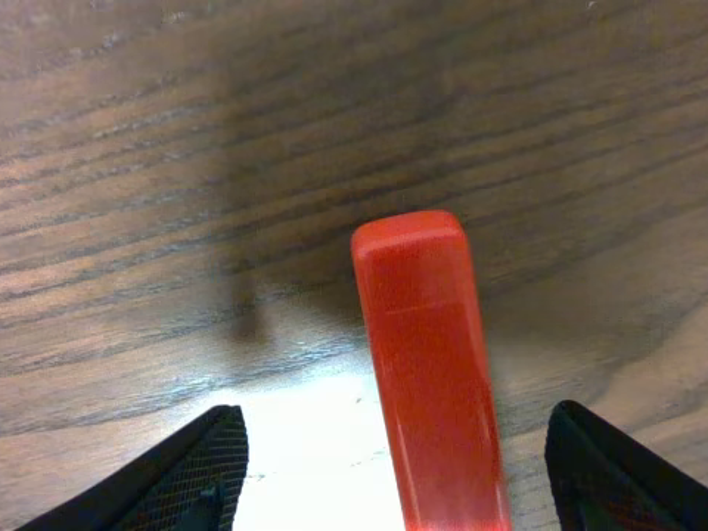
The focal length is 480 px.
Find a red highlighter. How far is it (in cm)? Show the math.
Pixel: (412, 245)
Edges: (378, 386), (485, 366)
Span in pixels = √((485 − 378)² + (386 − 366)²) = 109 px
Real span ≈ 2.0 cm
Distance = focal length × real span ÷ span in pixels = 480 × 2.0 ÷ 109 = 8.8 cm
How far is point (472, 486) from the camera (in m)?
0.089
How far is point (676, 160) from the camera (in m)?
0.122
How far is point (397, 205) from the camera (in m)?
0.118
